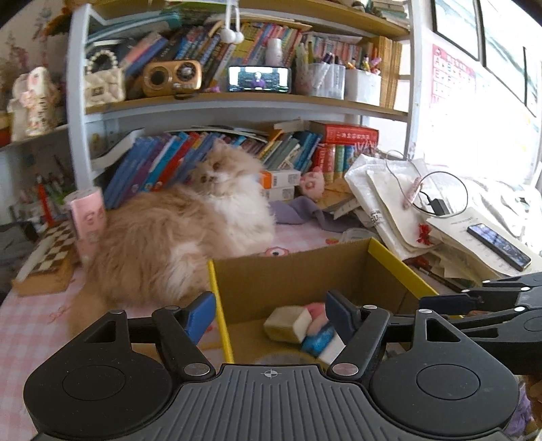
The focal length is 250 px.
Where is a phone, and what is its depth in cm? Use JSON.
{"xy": [243, 78], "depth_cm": 52.5}
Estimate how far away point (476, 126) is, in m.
1.127
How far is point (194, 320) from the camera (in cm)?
10.8
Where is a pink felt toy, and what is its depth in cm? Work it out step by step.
Location: (311, 183)
Edges: (300, 188), (324, 181)
Span in the image = √((324 − 300)² + (188 − 181)²) = 25 px
Real span ≈ 6.8 cm
Depth = focal length × real span / span in the image = 250 × 6.8 / 25 = 68.0 cm
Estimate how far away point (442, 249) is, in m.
0.471
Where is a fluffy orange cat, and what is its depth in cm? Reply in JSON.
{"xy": [159, 242], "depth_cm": 36.7}
